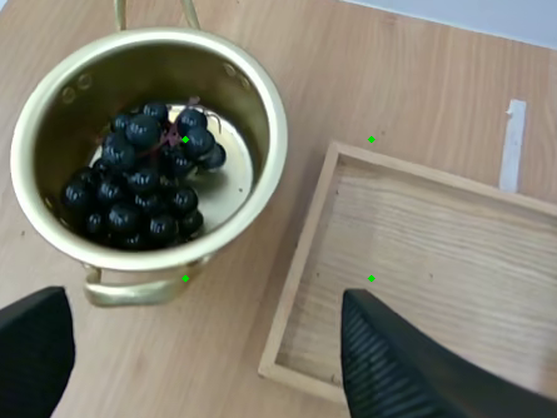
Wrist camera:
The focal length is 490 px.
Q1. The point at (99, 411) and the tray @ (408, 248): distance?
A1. 22.1 centimetres

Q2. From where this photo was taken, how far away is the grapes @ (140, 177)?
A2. 28.7 centimetres

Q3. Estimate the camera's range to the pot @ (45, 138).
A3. 29.8 centimetres

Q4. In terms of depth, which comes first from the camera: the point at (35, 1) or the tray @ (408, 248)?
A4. the tray @ (408, 248)

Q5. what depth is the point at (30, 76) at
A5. 38.5 centimetres

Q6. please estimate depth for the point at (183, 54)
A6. 32.3 centimetres

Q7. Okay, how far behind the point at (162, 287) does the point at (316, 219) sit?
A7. 8.3 centimetres

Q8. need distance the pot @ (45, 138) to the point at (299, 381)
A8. 21.4 centimetres

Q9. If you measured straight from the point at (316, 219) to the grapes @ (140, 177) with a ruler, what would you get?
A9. 11.3 centimetres

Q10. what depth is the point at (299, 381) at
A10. 28.3 centimetres

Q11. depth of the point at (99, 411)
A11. 30.1 centimetres

